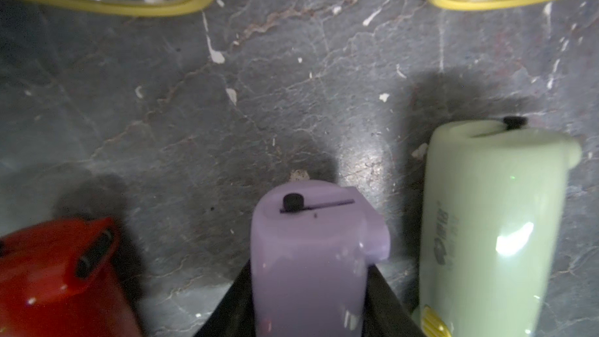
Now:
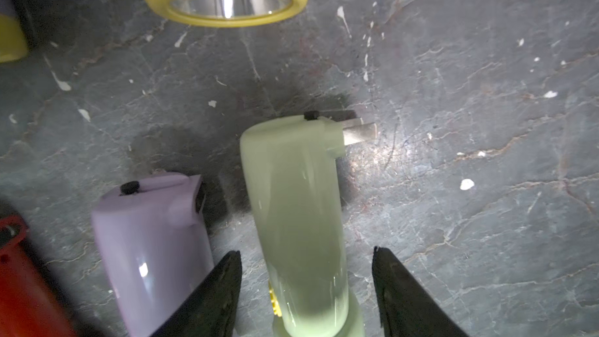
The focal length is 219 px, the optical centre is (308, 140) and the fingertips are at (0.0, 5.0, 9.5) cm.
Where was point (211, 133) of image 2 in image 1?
[371, 132]
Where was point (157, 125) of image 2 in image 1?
[314, 117]
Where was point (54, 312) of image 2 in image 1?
out of view
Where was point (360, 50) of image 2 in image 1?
[553, 53]
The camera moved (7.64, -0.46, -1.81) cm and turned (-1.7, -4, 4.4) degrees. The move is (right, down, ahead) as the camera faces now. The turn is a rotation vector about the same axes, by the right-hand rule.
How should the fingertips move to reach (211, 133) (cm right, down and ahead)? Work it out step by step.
Same point in image 1: (371, 132)
Lens distortion: small
With the camera's turn undone = (371, 132) rotated by (1.7, 4, -4.4) degrees = (387, 120)
Disparity in x = 387 − 211 = 176 px
Pixels from centre = 387 − 308 = 79 px
Depth = (focal length × move right − pixels from centre × move ahead) ÷ disparity = (219 × 7.64 − 79 × (-1.81)) ÷ 176 = (1673.16 − (-142.99)) ÷ 176 = 1816.15 ÷ 176 = 10.3 cm
Right of the camera = (x − centre x) × depth ÷ focal length = (211 − 308) × 10.3 ÷ 219 = -4.6 cm
Down from the camera = (y − centre y) × depth ÷ focal length = (133 − 140) × 10.3 ÷ 219 = -0.3 cm
From the fingertips = (right, down, depth) − fingertips = (-4.6, -0.3, 10.3) − (0.0, 5.0, 9.5) = (-4.6, -5.3, 0.8) cm
Between the fingers? no
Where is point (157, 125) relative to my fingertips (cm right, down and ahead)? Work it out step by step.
Same point in image 1: (314, 117)
Lens distortion: small
With the camera's turn undone = (314, 117) rotated by (1.7, 4, -4.4) degrees = (327, 109)
Disparity in x = 327 − 157 = 170 px
Pixels from centre = 327 − 308 = 19 px
Depth = (focal length × move right − pixels from centre × move ahead) ÷ disparity = (219 × 7.64 − 19 × (-1.81)) ÷ 170 = (1673.16 − (-34.39)) ÷ 170 = 1707.55 ÷ 170 = 10.0 cm
Right of the camera = (x − centre x) × depth ÷ focal length = (157 − 308) × 10.0 ÷ 219 = -6.9 cm
Down from the camera = (y − centre y) × depth ÷ focal length = (125 − 140) × 10.0 ÷ 219 = -0.7 cm
From the fingertips = (right, down, depth) − fingertips = (-6.9, -0.7, 10.0) − (0.0, 5.0, 9.5) = (-6.9, -5.7, 0.5) cm
Between the fingers? no
